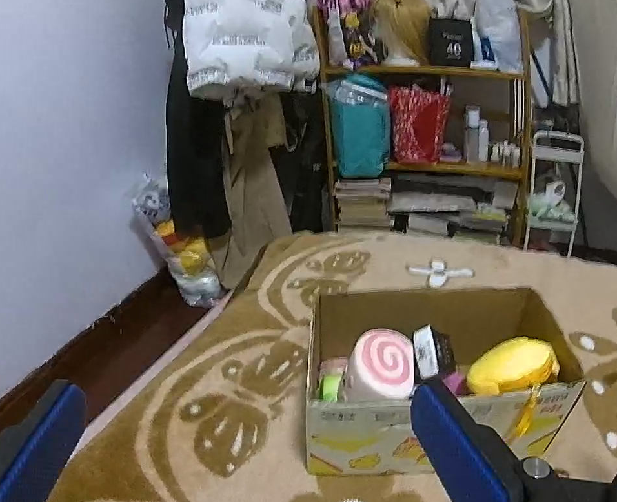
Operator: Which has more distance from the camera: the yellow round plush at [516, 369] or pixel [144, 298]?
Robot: pixel [144, 298]
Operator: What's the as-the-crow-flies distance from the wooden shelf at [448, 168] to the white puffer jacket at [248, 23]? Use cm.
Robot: The distance is about 75.9 cm.
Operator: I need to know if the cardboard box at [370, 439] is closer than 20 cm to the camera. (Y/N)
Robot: N.
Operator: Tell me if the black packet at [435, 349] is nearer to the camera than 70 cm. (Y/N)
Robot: Y.
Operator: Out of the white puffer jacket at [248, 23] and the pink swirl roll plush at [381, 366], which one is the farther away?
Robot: My answer is the white puffer jacket.
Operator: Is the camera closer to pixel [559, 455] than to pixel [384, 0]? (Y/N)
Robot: Y.
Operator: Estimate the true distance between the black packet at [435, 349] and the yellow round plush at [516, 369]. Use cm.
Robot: About 8.4 cm.
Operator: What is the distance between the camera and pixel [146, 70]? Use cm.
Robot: I'd estimate 121.5 cm.
